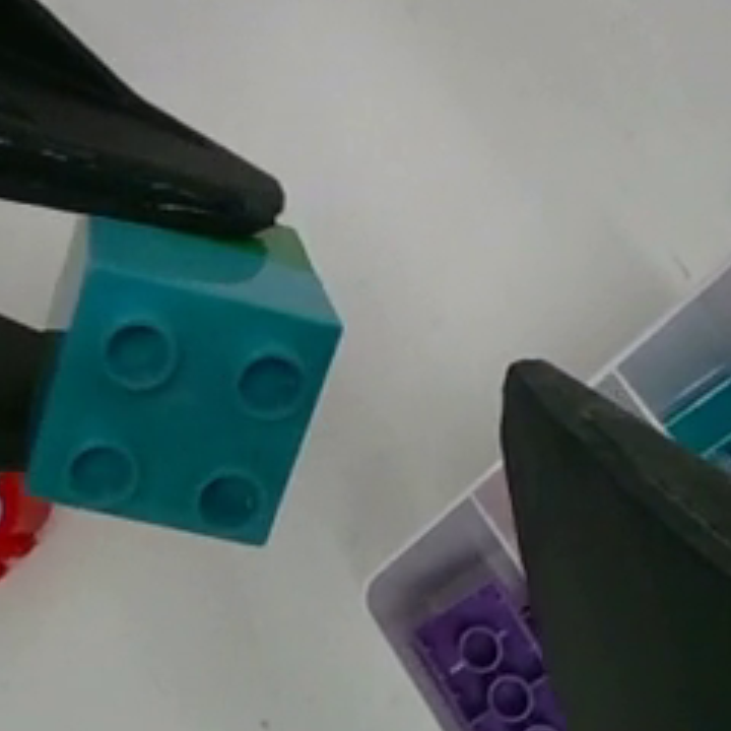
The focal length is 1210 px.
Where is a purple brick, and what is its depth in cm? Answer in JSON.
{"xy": [479, 647], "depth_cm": 36.2}
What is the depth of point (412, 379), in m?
0.44
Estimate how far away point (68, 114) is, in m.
0.17
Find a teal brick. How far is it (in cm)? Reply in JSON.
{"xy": [196, 357], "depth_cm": 14.2}
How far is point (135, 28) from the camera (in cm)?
53.8
